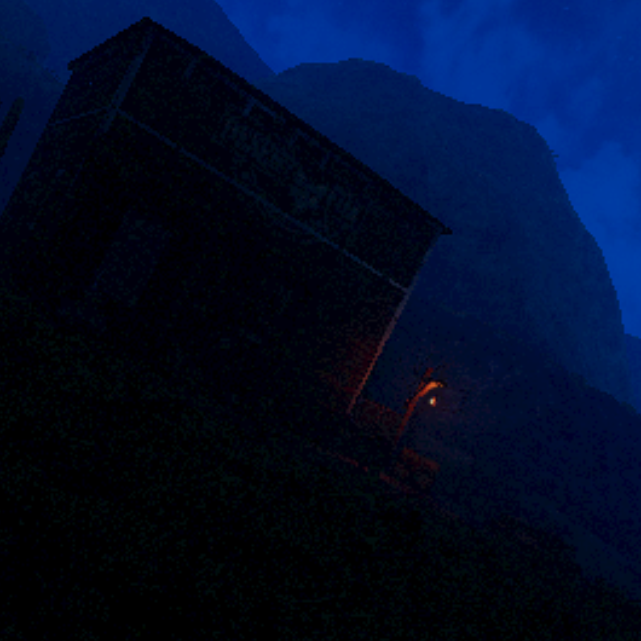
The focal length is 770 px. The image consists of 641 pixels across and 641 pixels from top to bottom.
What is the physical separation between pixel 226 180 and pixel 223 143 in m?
0.89

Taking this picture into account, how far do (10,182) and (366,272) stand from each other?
28786mm

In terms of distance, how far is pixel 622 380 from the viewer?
210 ft

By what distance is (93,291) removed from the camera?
15590mm

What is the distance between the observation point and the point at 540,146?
73.2 m

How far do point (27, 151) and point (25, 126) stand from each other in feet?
5.30

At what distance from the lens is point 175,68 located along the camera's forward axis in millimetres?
18592

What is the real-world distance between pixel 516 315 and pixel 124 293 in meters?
30.3

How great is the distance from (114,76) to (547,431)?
86.5 feet

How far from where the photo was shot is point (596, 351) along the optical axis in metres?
60.2

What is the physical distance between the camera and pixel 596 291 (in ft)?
210

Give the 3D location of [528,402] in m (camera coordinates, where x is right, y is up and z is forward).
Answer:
(9.57, -3.95, 37.99)

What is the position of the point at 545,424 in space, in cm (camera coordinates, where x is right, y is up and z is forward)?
(1021, -490, 3749)

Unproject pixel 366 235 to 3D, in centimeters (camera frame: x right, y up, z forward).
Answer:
(116, 234, 2216)

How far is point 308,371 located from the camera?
72.0 feet

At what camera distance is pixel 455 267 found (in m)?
52.1

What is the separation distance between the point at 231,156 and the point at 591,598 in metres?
13.0

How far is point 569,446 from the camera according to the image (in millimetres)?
36837
